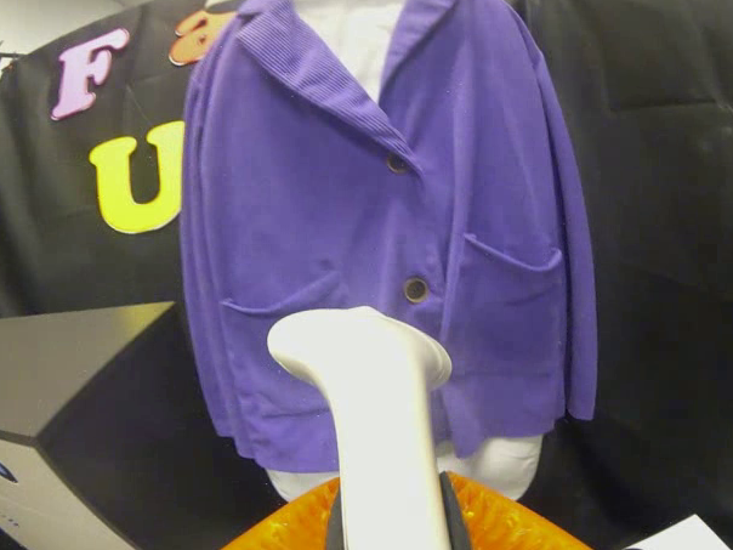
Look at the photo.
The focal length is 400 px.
Taking 15 centimeters as the threshold, is pixel 274,537 beyond it from the camera? Reply YES or NO.
NO

between pixel 387,34 and pixel 160,58 which is further from camera
pixel 160,58

Guess how far pixel 422,494 is from the lens. (in centimetres)
10.3 centimeters

Need depth of pixel 552,415 from the camera. (in centimetres)
36.5 centimeters

What distance separates pixel 499,154 from the camera in centimetres?
32.6 centimeters

Less than 180 centimeters between the lens and pixel 585,69? Reply YES or NO.
YES

Pixel 274,537 to pixel 387,34, how far in centimetres?
42.8 centimeters

